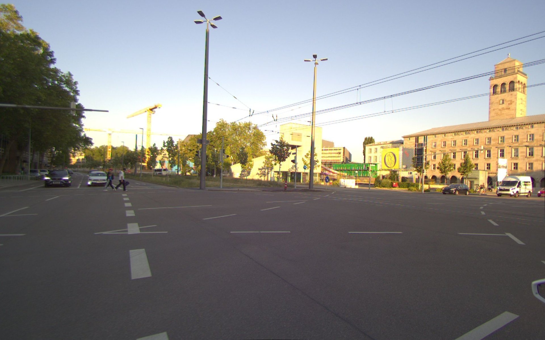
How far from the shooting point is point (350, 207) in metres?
12.4

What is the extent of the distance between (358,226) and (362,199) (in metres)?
9.38

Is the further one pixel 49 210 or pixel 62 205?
pixel 62 205

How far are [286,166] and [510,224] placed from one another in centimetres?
5631

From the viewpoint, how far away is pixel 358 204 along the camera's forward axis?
13543mm

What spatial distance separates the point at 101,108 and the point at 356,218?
768 inches

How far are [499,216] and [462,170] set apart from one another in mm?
46911

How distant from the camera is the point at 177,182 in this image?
93.5 ft

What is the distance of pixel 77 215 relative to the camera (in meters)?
8.61

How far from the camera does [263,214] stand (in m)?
9.64

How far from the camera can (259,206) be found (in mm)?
11649

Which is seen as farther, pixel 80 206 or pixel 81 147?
pixel 81 147

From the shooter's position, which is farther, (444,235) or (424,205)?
(424,205)

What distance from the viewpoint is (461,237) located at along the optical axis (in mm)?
6828

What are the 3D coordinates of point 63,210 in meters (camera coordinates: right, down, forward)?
(-7.19, 1.25, 9.53)

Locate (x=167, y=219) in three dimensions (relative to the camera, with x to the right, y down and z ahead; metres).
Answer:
(-3.16, 1.34, 8.27)

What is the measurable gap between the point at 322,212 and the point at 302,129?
5743 cm

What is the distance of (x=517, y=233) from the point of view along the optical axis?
746 cm

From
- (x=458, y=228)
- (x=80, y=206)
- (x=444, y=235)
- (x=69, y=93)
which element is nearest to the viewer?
(x=444, y=235)

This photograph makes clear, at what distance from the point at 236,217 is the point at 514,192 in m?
41.3

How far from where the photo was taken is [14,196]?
14.2 metres

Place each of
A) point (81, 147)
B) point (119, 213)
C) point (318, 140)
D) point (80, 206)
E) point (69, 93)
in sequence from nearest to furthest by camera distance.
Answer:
point (119, 213)
point (80, 206)
point (69, 93)
point (318, 140)
point (81, 147)

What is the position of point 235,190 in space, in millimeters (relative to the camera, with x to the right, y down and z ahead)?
(-2857, 1298, 20552)
